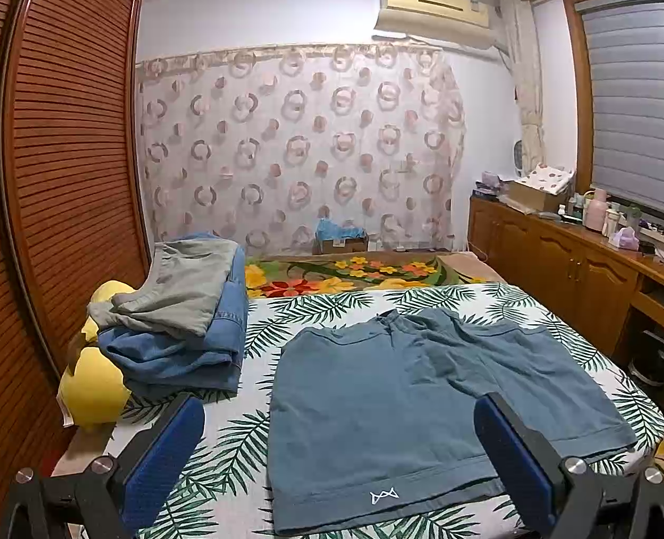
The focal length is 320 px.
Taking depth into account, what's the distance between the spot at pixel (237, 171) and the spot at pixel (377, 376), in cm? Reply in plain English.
The vector from the spot at pixel (237, 171) to the spot at pixel (377, 376) has a length of 200.5 centimeters.
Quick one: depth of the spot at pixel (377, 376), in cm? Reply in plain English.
In this image, the depth of the spot at pixel (377, 376) is roughly 36.7 centimeters.
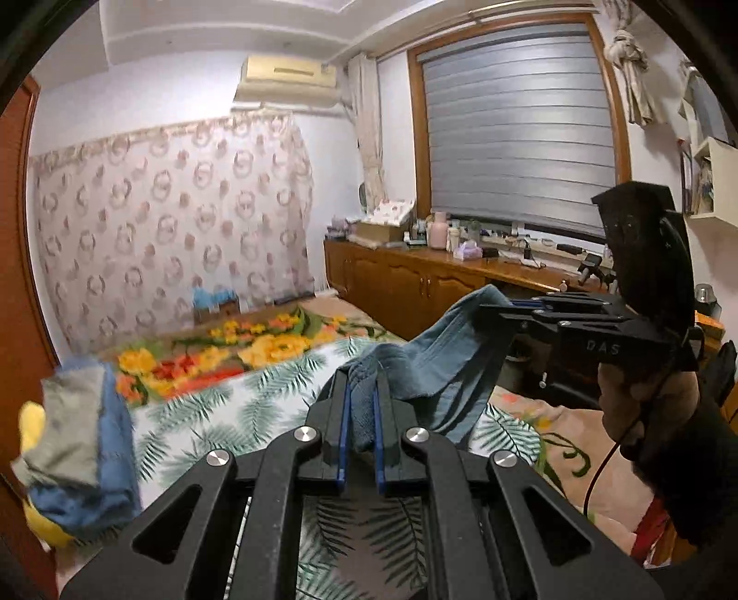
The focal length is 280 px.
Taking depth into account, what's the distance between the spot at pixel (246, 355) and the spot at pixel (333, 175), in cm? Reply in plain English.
The vector from the spot at pixel (246, 355) to the spot at pixel (333, 175) has a length of 180.7 centimeters.
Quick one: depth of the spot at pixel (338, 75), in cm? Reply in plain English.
In this image, the depth of the spot at pixel (338, 75) is roughly 186.0 centimeters.
